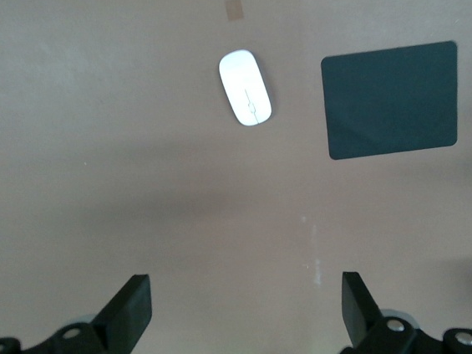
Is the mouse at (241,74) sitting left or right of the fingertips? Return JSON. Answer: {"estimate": "left"}
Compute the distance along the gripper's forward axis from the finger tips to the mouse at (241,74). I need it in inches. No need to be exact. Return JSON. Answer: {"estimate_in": 13}
